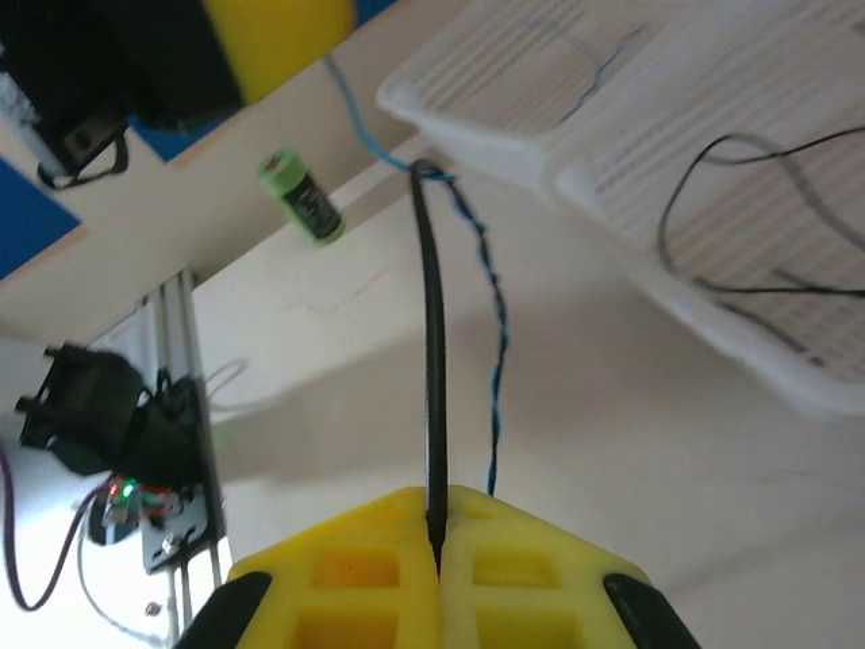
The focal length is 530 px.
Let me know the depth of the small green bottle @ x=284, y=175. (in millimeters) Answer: 548 mm
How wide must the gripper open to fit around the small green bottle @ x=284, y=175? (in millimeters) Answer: 42 mm
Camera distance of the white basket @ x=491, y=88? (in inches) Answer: 24.4 in
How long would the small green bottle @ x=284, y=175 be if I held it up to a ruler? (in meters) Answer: 0.111 m
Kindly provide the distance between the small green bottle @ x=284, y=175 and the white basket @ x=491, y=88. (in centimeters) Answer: 26.3 cm
